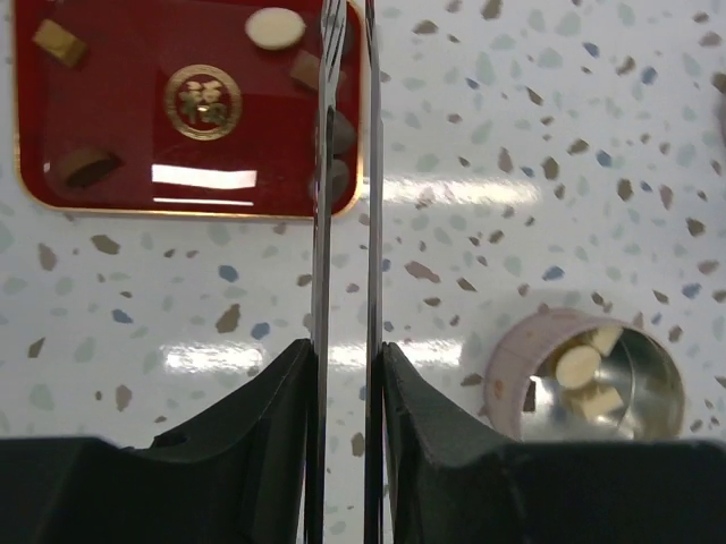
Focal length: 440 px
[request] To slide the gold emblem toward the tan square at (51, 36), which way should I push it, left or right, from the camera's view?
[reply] left
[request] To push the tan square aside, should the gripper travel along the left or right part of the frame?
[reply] left
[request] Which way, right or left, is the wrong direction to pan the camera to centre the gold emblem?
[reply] right
